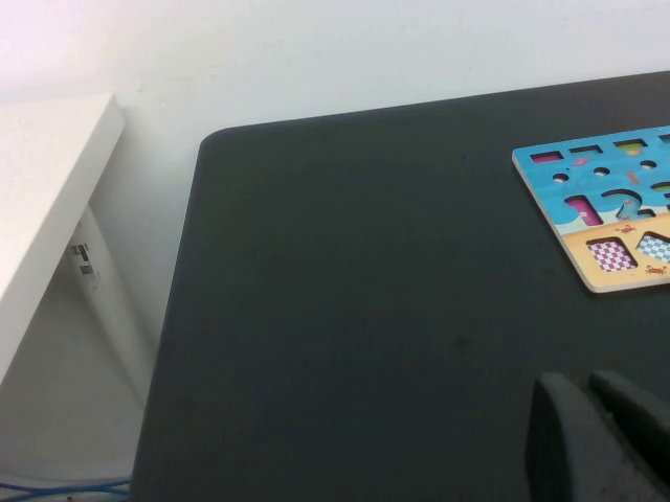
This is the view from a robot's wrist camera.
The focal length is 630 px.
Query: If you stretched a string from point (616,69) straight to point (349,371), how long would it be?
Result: About 46.4 cm.
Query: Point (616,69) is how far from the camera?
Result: About 64.9 cm.
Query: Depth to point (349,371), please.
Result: About 37.8 cm.
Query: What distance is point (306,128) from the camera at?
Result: About 63.4 cm.
